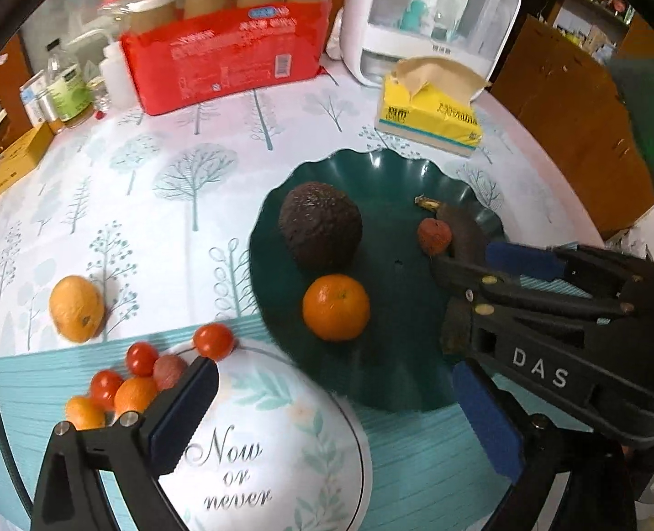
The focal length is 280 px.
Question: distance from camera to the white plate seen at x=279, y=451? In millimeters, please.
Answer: Estimated at 157 millimeters.

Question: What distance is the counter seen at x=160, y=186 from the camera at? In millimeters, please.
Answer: It's roughly 248 millimeters from the lens.

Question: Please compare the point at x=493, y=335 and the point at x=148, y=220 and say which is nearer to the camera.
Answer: The point at x=493, y=335, by the look of it.

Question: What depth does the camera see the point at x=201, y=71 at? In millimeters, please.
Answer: 276 millimeters.

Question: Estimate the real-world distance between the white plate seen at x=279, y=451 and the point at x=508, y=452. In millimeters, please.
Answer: It comes to 149 millimeters.

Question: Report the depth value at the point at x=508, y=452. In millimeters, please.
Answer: About 57 millimeters.

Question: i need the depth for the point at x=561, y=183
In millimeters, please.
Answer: About 349 millimeters.

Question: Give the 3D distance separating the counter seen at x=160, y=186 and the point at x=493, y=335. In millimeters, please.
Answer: About 303 millimeters apart.

